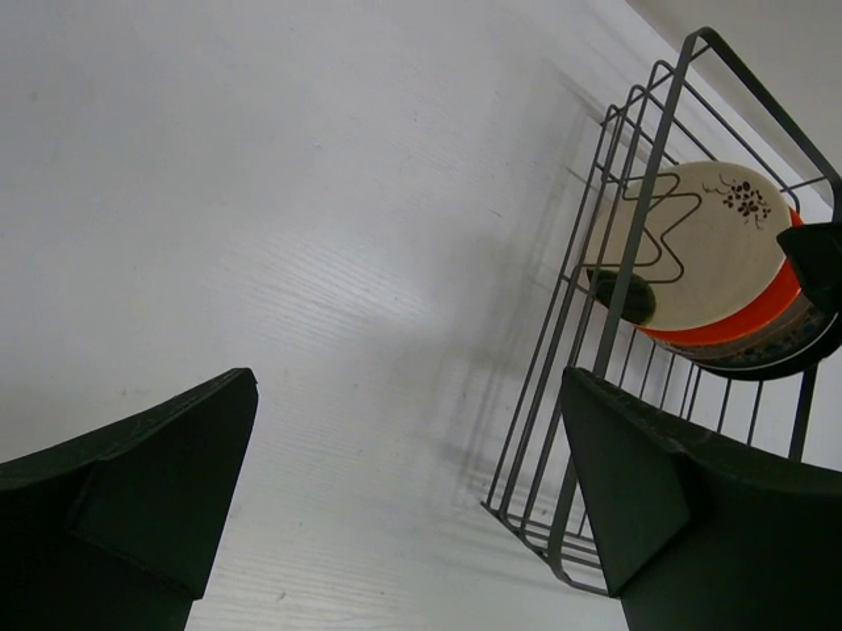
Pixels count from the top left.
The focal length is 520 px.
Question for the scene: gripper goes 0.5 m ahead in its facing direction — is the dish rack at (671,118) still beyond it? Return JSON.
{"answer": false}

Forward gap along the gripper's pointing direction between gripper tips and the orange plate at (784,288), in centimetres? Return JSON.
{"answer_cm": 16.7}

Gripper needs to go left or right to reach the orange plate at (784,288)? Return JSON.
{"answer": "right"}

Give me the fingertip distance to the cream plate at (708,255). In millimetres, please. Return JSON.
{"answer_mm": 331}

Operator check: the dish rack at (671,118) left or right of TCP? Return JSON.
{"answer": "right"}

